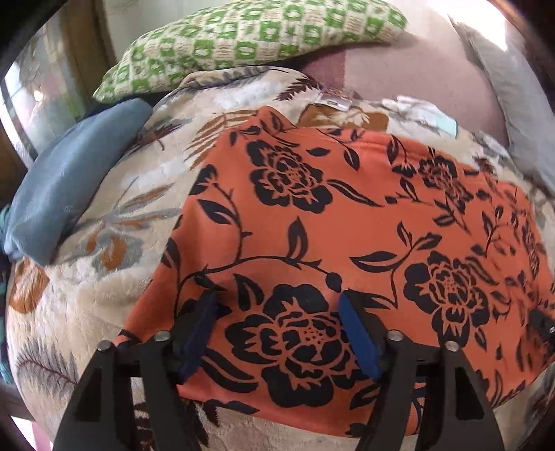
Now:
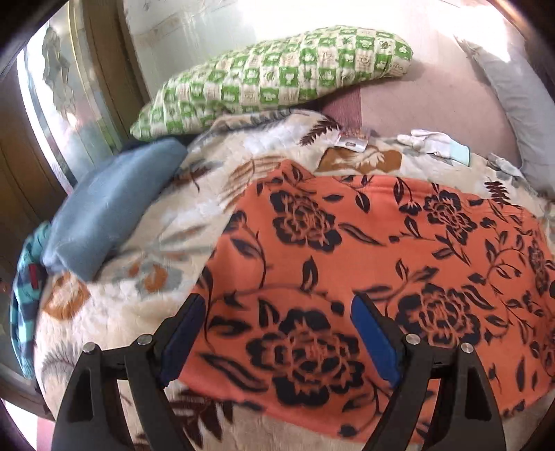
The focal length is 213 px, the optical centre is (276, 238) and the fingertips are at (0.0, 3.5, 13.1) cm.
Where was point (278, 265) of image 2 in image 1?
[258, 230]
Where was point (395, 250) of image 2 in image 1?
[394, 212]
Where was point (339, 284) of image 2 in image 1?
[334, 251]
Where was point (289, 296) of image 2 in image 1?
[273, 269]
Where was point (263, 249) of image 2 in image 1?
[238, 211]
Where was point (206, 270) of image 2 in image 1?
[172, 242]
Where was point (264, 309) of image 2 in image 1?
[244, 287]
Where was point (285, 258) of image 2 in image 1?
[266, 221]
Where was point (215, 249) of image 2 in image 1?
[181, 216]
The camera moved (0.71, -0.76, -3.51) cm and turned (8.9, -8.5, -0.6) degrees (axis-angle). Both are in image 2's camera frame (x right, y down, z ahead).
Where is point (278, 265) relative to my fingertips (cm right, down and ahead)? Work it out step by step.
Same point in image 1: (258, 230)
Lens distortion: small
Corrected for the turn = (258, 230) rotated by (-8.9, 8.5, 0.6) degrees = (290, 263)
Disparity in x = 290 - 278 = 12 px
Pixels from centre = 290 - 276 = 14 px
Depth = (focal length · move right - pixels from centre · move ahead) / disparity = (213 · 0.71 - 14 · (-3.51)) / 12 = (151.23 - (-49.14)) / 12 = 200.37 / 12 = 16.7 cm
Right of the camera = (x - centre x) · depth / focal length = (278 - 276) · 16.7 / 213 = 0.2 cm
Down from the camera = (y - centre y) · depth / focal length = (265 - 238) · 16.7 / 213 = 2.1 cm
From the fingertips = (right, down, depth) - fingertips = (0.2, 2.1, 16.7) - (0.0, 3.5, 13.1) = (0.2, -1.4, 3.6) cm
Between the fingers? no
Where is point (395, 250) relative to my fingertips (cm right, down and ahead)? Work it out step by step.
Same point in image 1: (394, 212)
Lens distortion: significant, but it mostly cancels in the depth
Corrected for the turn = (394, 212) rotated by (-8.9, 8.5, 0.6) degrees = (438, 246)
Disparity in x = 438 - 395 = 43 px
Pixels from centre = 438 - 276 = 162 px
Depth = (focal length · move right - pixels from centre · move ahead) / disparity = (213 · 0.71 - 162 · (-3.51)) / 43 = (151.23 - (-568.62)) / 43 = 719.85 / 43 = 16.7 cm
Right of the camera ≈ 10.5 cm
Down from the camera ≈ 1.1 cm
From the fingertips = (right, down, depth) - fingertips = (10.5, 1.1, 16.7) - (0.0, 3.5, 13.1) = (10.5, -2.4, 3.6) cm
Between the fingers? no
